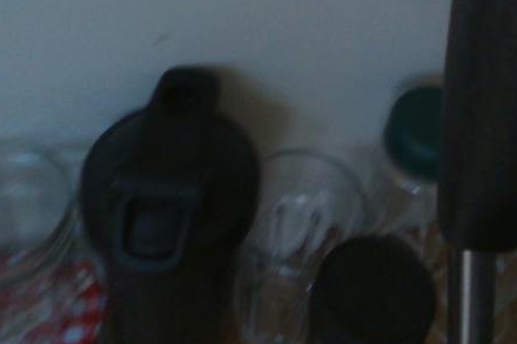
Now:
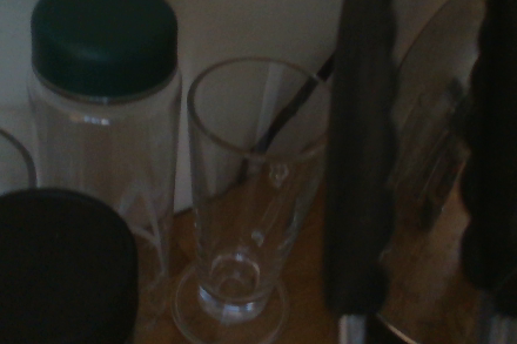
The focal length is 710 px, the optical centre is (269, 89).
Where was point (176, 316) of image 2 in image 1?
hidden
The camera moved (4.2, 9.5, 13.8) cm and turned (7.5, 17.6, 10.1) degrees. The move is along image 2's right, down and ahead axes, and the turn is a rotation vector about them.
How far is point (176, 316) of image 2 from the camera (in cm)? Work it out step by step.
In image 1: hidden, so can't triangulate
Estimated depth ≈ 42.4 cm
